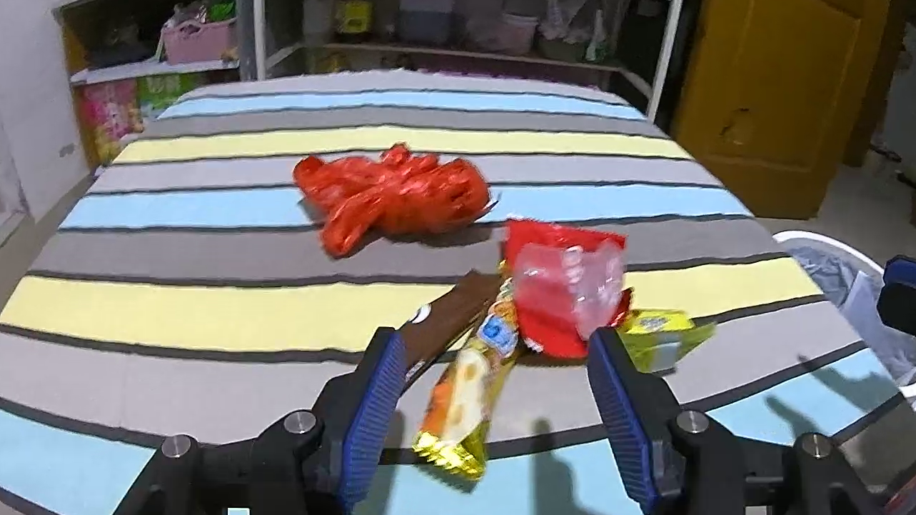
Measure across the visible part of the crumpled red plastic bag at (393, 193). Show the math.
True span ≈ 5.0 cm
Edge pixels: (384, 152), (404, 236)
Span in pixels = sqrt((404 - 384)^2 + (236 - 152)^2) = 86 px
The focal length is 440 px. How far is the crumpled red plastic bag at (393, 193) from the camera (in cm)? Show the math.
Distance from the camera = focal length * true span / span in pixels = 440 * 5.0 / 86 = 25.6 cm
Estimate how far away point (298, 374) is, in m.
0.172
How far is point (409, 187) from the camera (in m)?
0.238
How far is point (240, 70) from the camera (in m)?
0.887
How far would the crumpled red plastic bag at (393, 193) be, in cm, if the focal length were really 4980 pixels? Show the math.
Distance from the camera = focal length * true span / span in pixels = 4980 * 5.0 / 86 = 289.5 cm
